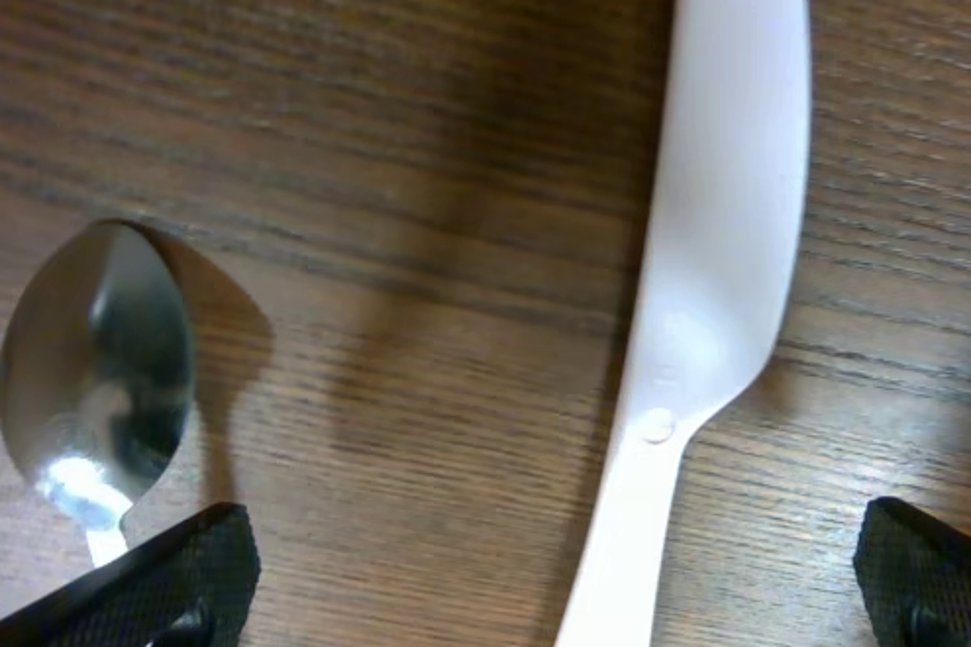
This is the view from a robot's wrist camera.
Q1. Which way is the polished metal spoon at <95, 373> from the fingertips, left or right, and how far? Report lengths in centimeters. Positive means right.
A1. -6.7

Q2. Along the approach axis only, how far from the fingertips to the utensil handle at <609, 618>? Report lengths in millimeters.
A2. 13

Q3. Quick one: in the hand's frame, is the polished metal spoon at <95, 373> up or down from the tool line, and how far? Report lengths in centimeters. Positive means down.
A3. -2.3

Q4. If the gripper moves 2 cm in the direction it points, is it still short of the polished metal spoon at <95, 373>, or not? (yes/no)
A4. No

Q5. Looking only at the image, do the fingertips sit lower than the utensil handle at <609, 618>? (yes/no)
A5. No

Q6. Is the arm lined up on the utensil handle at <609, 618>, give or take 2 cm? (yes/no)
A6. No

